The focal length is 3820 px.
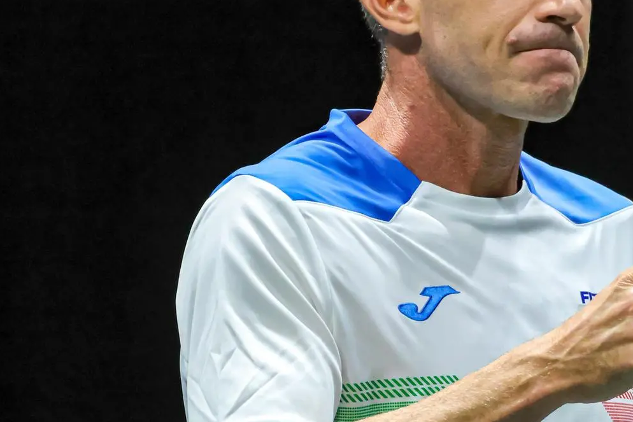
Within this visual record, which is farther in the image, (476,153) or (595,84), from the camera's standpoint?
(595,84)

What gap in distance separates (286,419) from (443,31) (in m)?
0.82

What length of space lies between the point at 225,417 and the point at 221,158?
5.34m

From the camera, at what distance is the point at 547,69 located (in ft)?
16.5

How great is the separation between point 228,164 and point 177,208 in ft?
0.57

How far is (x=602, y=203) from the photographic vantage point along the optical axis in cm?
570

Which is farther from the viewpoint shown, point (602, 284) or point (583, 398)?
point (602, 284)

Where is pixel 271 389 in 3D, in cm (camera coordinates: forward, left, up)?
(454, 5, -21)

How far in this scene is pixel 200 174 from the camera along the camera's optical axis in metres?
9.88

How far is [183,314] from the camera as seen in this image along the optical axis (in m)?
4.99

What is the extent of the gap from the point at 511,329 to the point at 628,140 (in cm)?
518

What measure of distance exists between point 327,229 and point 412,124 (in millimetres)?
408

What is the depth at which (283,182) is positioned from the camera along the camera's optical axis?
4.91 meters

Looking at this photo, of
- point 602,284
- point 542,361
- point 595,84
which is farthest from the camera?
point 595,84

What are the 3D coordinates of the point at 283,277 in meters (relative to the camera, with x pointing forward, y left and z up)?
(4.71, 0.04, -0.08)

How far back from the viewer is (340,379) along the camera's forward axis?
4.73m

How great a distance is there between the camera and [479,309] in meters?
5.03

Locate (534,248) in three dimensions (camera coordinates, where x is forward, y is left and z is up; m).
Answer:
(5.30, -0.30, -0.05)

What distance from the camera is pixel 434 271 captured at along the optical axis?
5.01 metres

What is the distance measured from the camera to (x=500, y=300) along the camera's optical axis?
200 inches

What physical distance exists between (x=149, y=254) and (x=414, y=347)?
198 inches

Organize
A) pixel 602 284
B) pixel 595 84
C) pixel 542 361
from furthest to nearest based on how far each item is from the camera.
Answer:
pixel 595 84, pixel 602 284, pixel 542 361
